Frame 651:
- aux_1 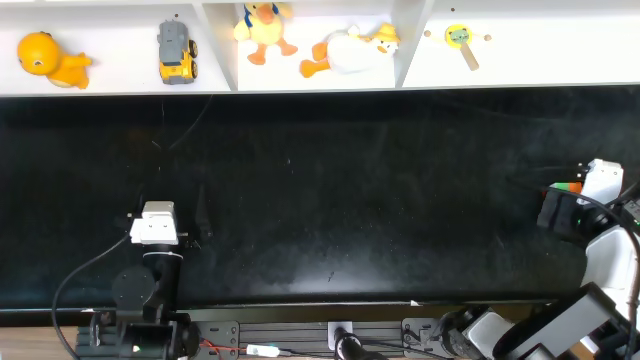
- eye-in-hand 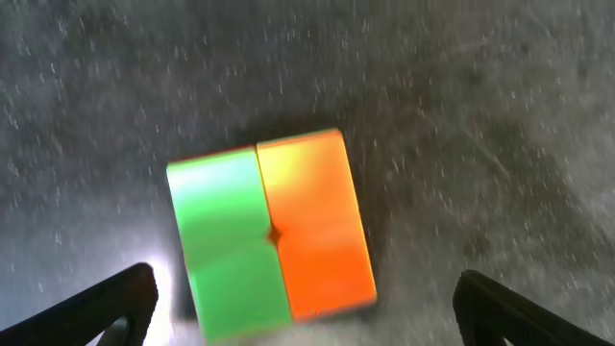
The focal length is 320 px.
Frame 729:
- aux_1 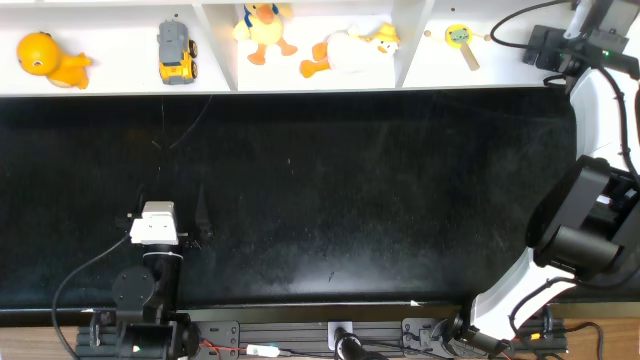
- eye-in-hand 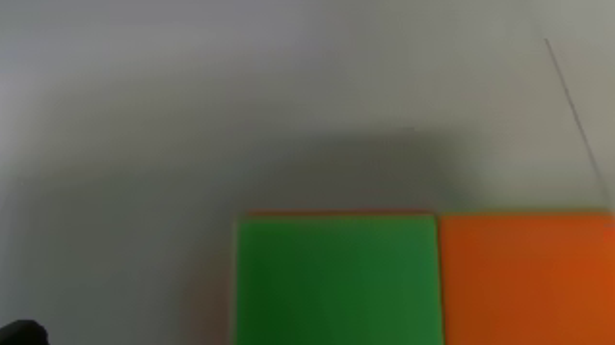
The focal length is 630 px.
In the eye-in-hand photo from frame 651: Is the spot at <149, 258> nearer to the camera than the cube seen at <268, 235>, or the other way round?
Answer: cube seen at <268, 235>
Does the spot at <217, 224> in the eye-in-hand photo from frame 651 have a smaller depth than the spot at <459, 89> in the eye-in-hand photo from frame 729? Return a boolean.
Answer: True
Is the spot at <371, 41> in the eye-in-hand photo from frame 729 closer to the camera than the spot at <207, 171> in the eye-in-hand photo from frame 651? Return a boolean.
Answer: False
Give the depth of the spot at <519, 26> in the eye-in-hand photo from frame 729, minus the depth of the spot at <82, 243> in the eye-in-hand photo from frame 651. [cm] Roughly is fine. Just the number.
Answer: 3
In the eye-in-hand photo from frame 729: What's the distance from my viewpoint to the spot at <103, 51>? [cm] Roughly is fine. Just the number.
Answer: 15
